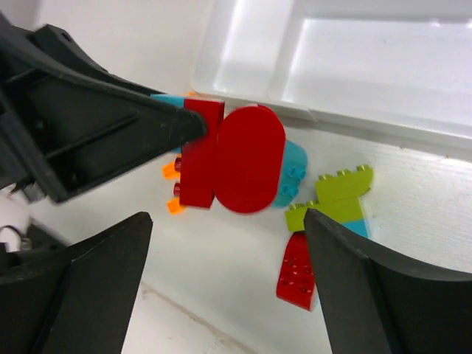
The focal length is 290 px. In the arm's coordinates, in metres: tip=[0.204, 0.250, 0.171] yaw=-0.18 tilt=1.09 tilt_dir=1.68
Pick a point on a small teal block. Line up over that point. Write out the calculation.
Small teal block: pixel (296, 158)
Going straight down, the gripper lands at: (251, 217)
Error right in the image ≈ 0.005 m
Error up in the image ≈ 0.049 m
Image right, in the arm's axes = (cos(yaw), sin(yaw)) = (cos(-0.18), sin(-0.18)) = (0.984, -0.179)
Image up, in the arm's axes = (-sin(yaw), cos(yaw)) = (0.179, 0.984)
Move = error right × image right + error up × image up = 0.005 × (0.984, -0.179) + 0.049 × (0.179, 0.984) = (0.014, 0.047) m
Goal = tip + move = (0.204, 0.250) + (0.014, 0.047) = (0.218, 0.297) m
Distance to move = √(0.014² + 0.047²) = 0.049 m
Lined up before moving (within 0.02 m)? 0.049 ≥ 0.02, so no
